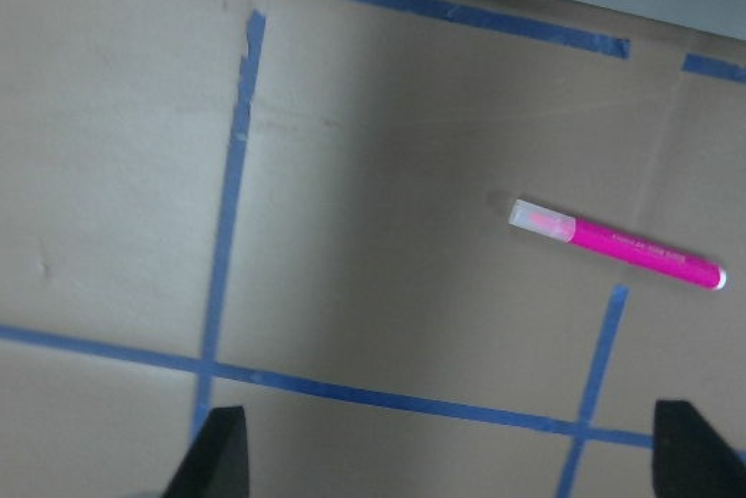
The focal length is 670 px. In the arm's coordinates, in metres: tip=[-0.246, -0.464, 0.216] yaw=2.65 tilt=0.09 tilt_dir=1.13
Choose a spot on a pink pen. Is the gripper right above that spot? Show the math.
Pink pen: at (646, 254)
Where the gripper would land: (415, 194)
Error right in the image ≈ 0.135 m
Error up in the image ≈ -0.038 m
Image right, in the arm's axes = (cos(yaw), sin(yaw)) = (cos(2.65), sin(2.65)) = (-0.882, 0.472)
Image up, in the arm's axes = (-sin(yaw), cos(yaw)) = (-0.472, -0.882)
Move = error right * image right + error up * image up = 0.135 * (-0.882, 0.472) + (-0.038) * (-0.472, -0.882) = (-0.101, 0.097) m
Target = tip + move = (-0.246, -0.464) + (-0.101, 0.097) = (-0.347, -0.367) m
Length of the move = sqrt((-0.101)^2 + 0.097^2) = 0.140 m
Lined up (within 0.02 m)? 0.140 >= 0.02, so no
